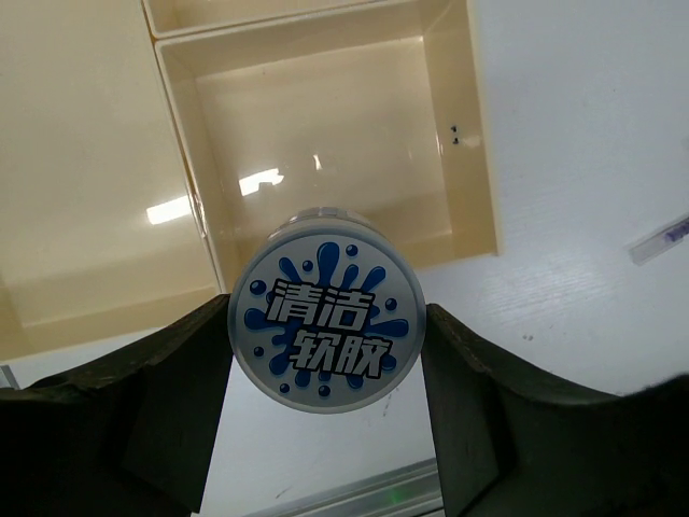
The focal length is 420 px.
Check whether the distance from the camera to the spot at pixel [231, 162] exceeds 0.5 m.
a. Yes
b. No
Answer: b.
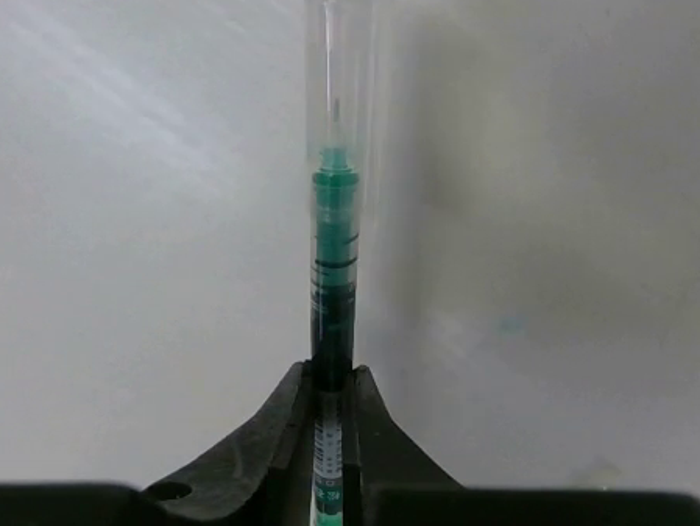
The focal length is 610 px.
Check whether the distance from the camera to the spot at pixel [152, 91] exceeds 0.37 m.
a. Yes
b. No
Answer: b.
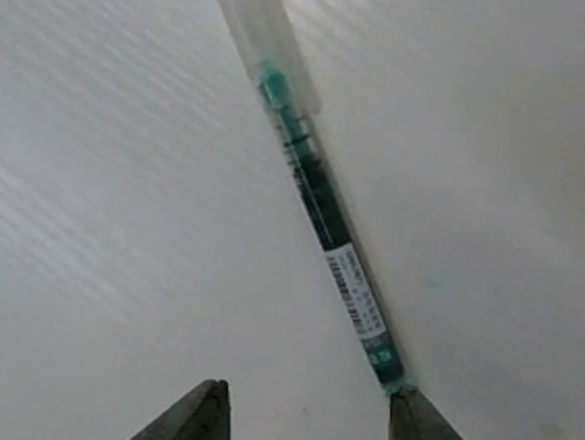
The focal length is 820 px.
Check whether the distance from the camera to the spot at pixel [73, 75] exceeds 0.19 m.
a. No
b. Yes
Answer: b.
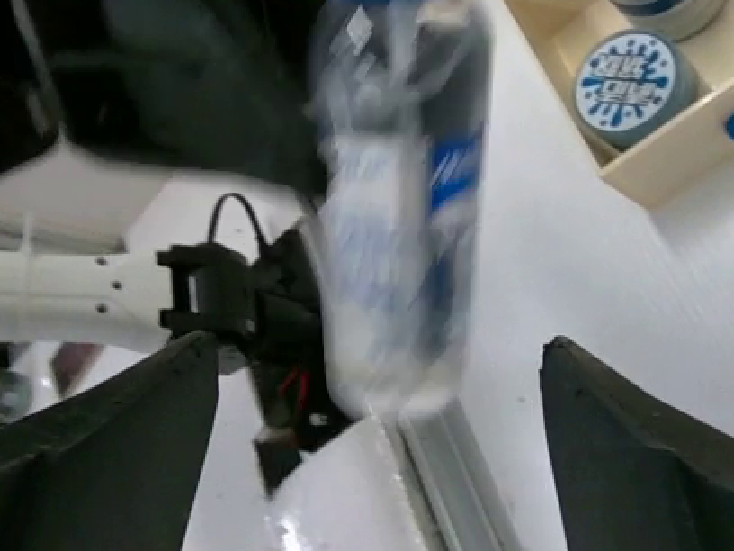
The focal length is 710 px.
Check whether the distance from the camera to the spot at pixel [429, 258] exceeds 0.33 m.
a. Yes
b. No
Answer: b.
